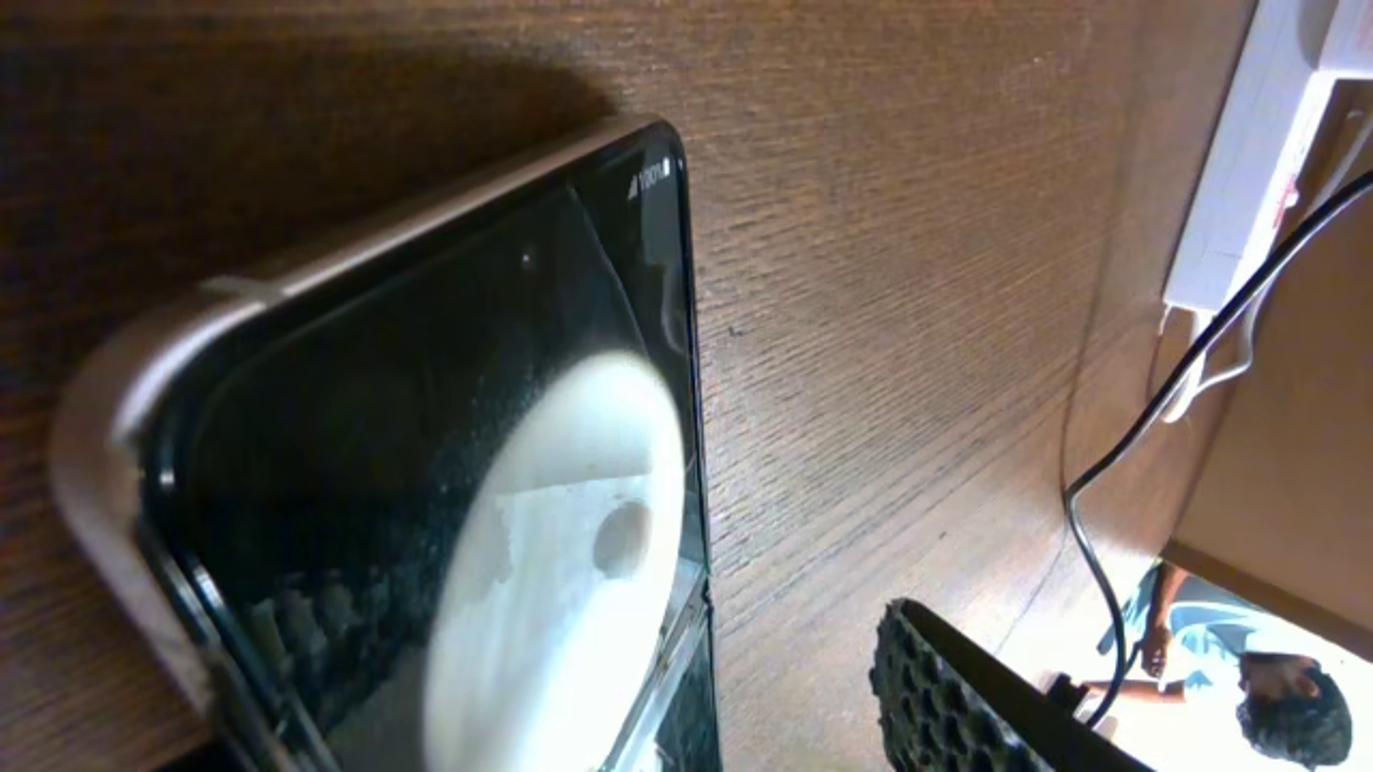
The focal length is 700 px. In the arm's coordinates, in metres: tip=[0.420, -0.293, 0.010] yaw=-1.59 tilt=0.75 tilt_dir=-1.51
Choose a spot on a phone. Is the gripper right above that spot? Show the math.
Phone: at (288, 419)
Spot straight below the gripper: (635, 598)
Gap right in the image ≈ -0.040 m
Gap up in the image ≈ 0.043 m
Image right, in the arm's axes = (cos(yaw), sin(yaw)) = (cos(-1.59), sin(-1.59)) = (-0.019, -1.000)
Image up, in the arm's axes = (-sin(yaw), cos(yaw)) = (1.000, -0.019)
Move = gap right * image right + gap up * image up = -0.040 * (-0.019, -1.000) + 0.043 * (1.000, -0.019) = (0.044, 0.039) m
Goal = tip + move = (0.420, -0.293) + (0.044, 0.039) = (0.464, -0.254) m
Distance to move = sqrt(0.044^2 + 0.039^2) = 0.059 m
Lined up (within 0.02 m)? 0.059 >= 0.02, so no
